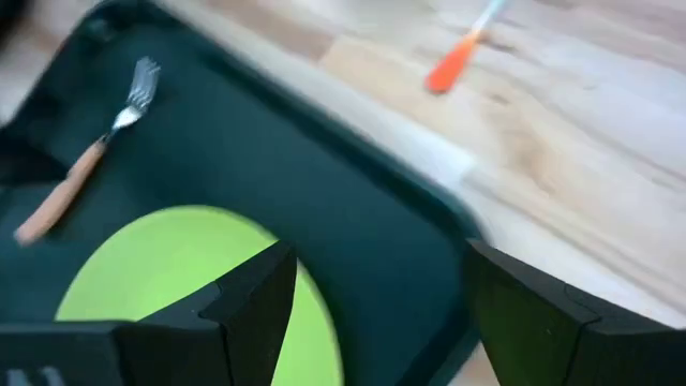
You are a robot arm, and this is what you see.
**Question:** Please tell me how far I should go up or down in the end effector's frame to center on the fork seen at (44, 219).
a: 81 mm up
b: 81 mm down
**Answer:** b

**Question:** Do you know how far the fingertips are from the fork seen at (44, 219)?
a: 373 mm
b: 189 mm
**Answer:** a

